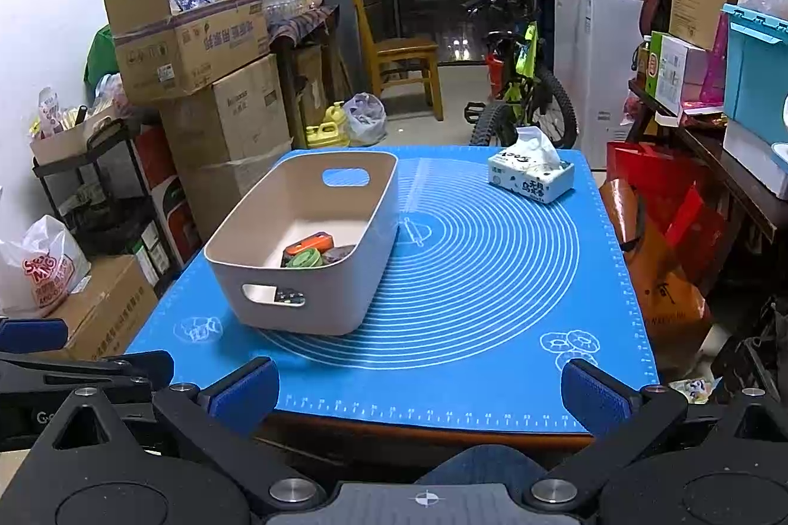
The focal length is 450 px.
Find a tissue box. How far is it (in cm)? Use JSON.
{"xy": [531, 178], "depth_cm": 74.0}
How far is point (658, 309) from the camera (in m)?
0.885
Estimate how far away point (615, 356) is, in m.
0.477
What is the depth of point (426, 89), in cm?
255.9
